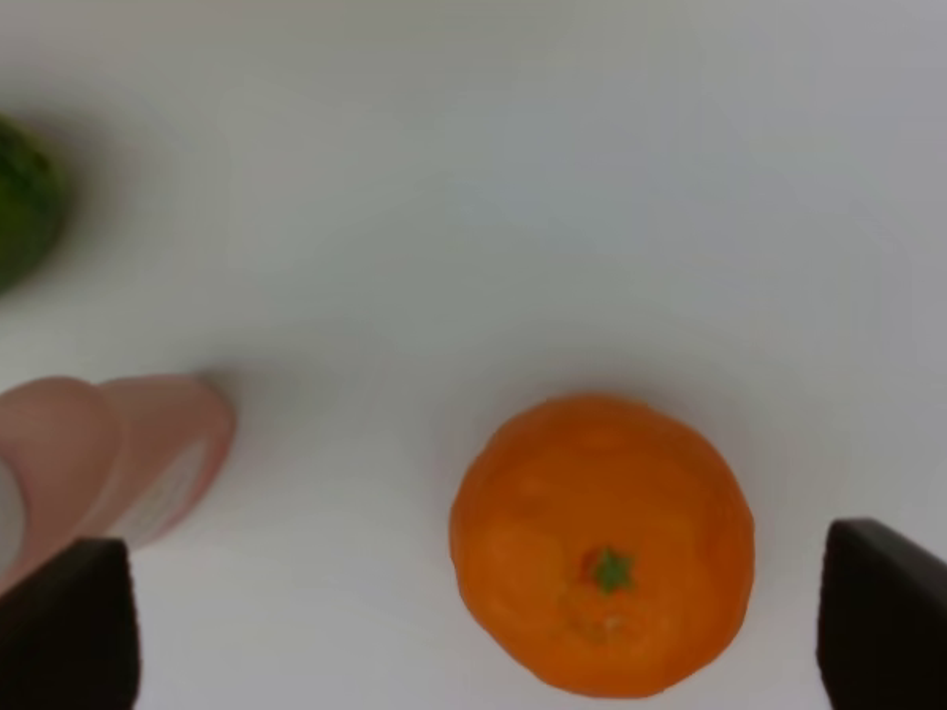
<question>On a slide of this picture viewed from its reverse side, which way from the orange at (600, 534) is the green round fruit at (3, 206), left or right?</question>
<answer>right</answer>
<question>Sliding a ruler held flat across the picture from its bottom edge upward, which of the green round fruit at (3, 206) or the orange at (600, 534) does the ruler reach first?</question>
<answer>the orange</answer>
<question>Measuring each object's horizontal distance from the right edge of the image, which is farther, the pink bottle at (62, 460) or the orange at (600, 534)?</question>
<answer>the pink bottle</answer>
